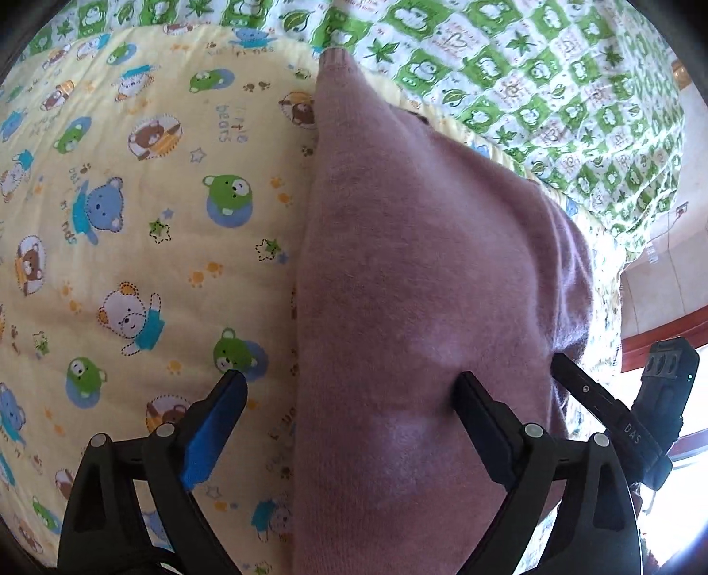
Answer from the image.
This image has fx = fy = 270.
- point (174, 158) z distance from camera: 0.102m.
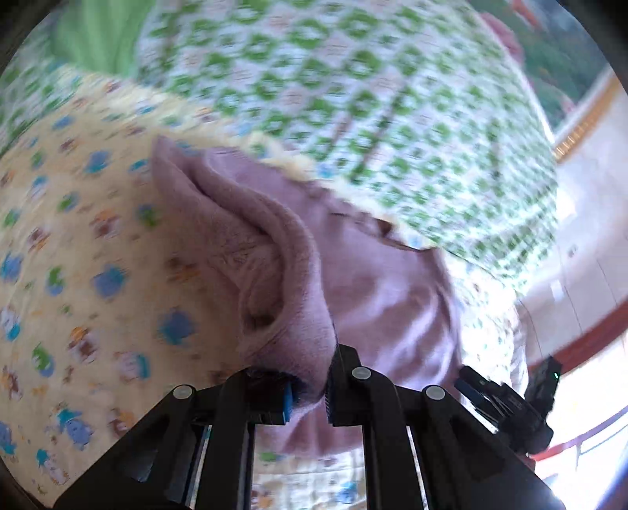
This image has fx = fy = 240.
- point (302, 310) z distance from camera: 0.084m.
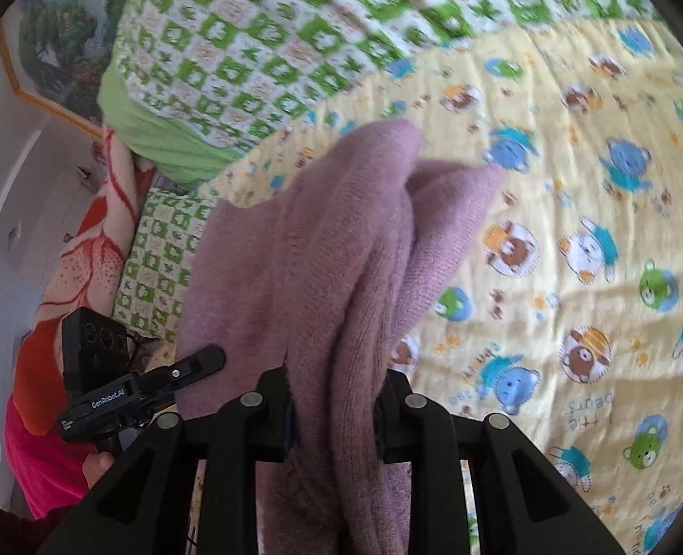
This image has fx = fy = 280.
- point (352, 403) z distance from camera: 0.081m.
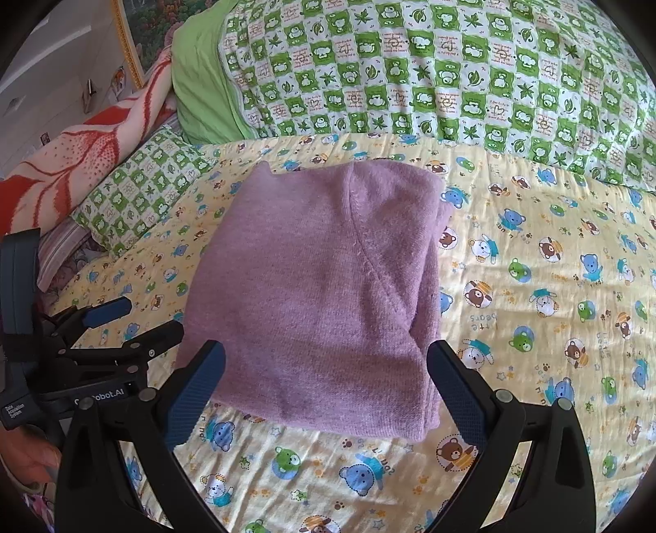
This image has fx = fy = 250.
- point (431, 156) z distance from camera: 0.318m.
